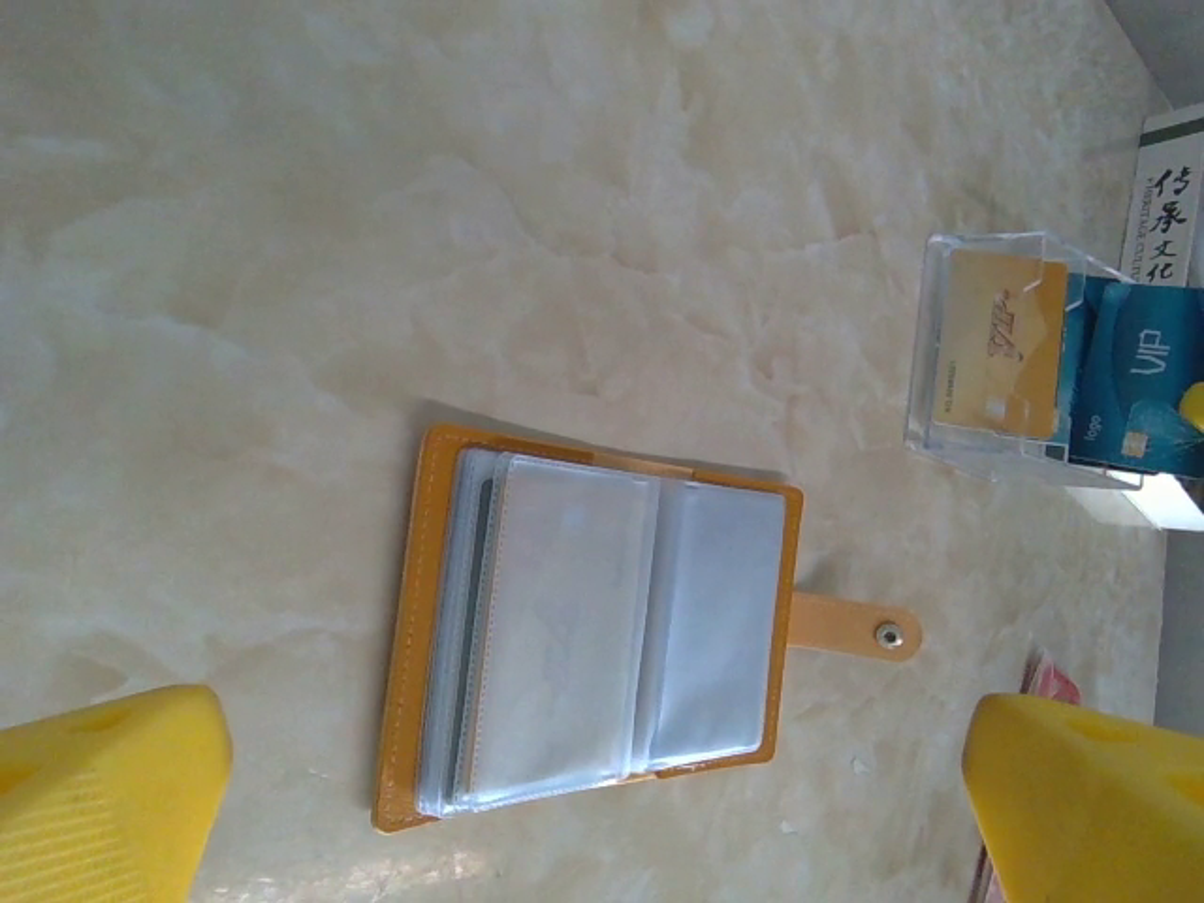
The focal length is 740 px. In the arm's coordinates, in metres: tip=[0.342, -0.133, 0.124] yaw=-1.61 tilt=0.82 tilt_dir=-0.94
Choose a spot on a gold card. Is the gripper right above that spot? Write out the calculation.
Gold card: at (1005, 301)
Where the gripper would land: (300, 604)
Error right in the image ≈ 0.312 m
Error up in the image ≈ 0.113 m
Image right, in the arm's axes = (cos(yaw), sin(yaw)) = (cos(-1.61), sin(-1.61)) = (-0.039, -0.999)
Image up, in the arm's axes = (-sin(yaw), cos(yaw)) = (0.999, -0.039)
Move = error right · image right + error up · image up = 0.312 · (-0.039, -0.999) + 0.113 · (0.999, -0.039) = (0.101, -0.316) m
Goal = tip + move = (0.342, -0.133) + (0.101, -0.316) = (0.443, -0.449) m
Length of the move = √(0.101² + (-0.316)²) = 0.332 m
Lined up (within 0.02 m)? 0.332 ≥ 0.02, so no
